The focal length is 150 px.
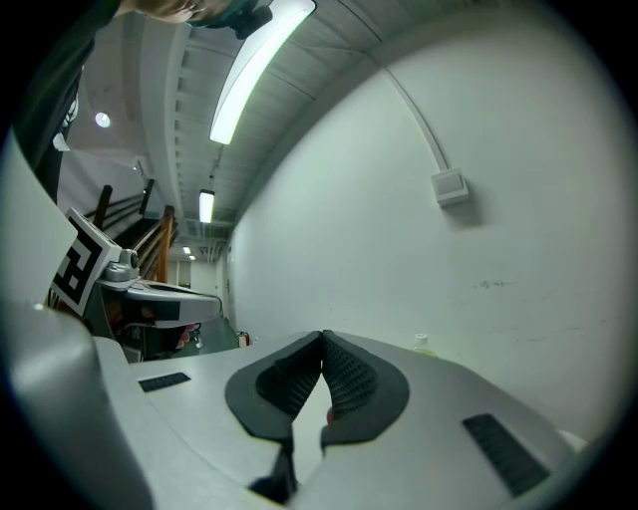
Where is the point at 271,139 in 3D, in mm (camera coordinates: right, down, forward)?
(-586, -1325, 1431)

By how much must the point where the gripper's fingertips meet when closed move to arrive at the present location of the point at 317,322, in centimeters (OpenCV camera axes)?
(-2.1, 29.3, 63.5)

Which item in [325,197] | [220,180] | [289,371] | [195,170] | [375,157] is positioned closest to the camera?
[289,371]

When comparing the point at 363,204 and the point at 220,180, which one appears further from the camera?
the point at 220,180

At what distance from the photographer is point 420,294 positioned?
1.306 ft

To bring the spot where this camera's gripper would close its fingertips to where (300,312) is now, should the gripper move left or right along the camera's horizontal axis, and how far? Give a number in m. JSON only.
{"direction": "left", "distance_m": 0.127}

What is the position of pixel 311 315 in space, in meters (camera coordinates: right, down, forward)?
(-0.061, 0.325, 0.785)

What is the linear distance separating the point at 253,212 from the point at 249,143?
0.85m

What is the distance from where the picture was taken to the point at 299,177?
99.7 centimetres

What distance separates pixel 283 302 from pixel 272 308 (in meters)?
0.22

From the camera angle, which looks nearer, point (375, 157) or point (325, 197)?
point (375, 157)

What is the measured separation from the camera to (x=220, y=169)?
1736 mm

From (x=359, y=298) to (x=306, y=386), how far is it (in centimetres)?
51.7

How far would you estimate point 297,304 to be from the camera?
0.90 m

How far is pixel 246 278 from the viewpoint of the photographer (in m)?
1.90

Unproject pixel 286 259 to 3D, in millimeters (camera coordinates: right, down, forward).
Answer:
(-254, 28, 1041)

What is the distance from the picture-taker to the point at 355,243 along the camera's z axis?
0.60 m

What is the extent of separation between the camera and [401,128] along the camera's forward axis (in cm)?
44.2

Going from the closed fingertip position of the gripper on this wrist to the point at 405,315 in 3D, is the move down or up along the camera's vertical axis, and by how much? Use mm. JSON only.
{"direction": "down", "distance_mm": 137}

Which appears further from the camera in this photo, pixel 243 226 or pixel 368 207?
pixel 243 226

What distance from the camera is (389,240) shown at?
1.607 ft

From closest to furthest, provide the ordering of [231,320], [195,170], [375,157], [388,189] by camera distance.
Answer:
1. [388,189]
2. [375,157]
3. [195,170]
4. [231,320]

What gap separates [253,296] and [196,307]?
1.68 metres

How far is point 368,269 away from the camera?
547mm

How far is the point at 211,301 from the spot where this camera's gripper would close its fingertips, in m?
0.12

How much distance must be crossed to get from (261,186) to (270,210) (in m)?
0.60

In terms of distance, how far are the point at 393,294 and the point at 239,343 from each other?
1.97 meters
